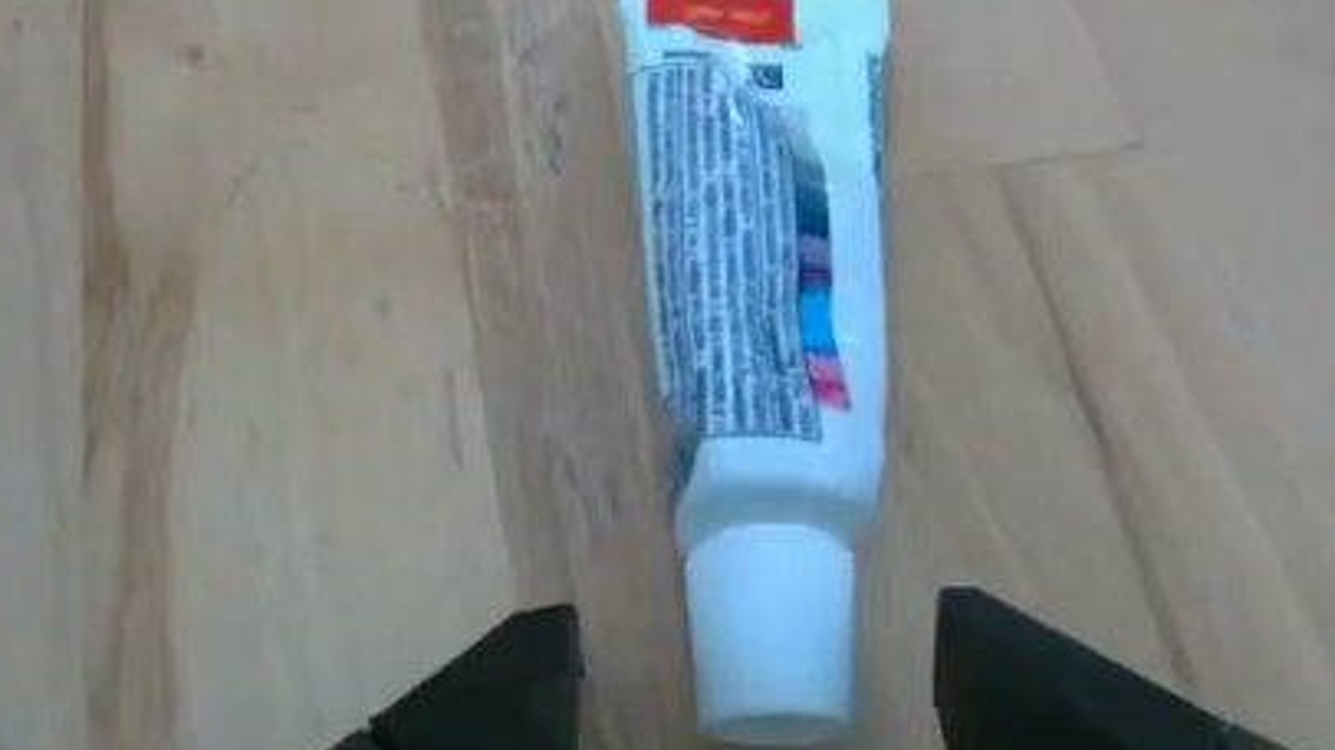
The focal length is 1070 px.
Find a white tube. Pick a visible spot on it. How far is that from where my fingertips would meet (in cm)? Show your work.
Where the fingertips would meet: pixel (751, 627), depth ≈ 11.0 cm
White tube: pixel (757, 54), depth ≈ 13.8 cm
Ahead = object depth - fingertip depth = 13.8 - 11.0 = 2.8 cm
Right of the fingertips ≈ 0.4 cm
Down from the fingertips ≈ -6.9 cm
Total distance = sqrt(ahead^2 + right^2 + down^2) = sqrt(2.8^2 + 0.4^2 + (-6.9)^2) = 7.5 cm
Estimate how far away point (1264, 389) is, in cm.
13.1
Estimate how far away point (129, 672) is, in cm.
11.5
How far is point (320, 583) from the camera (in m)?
0.12
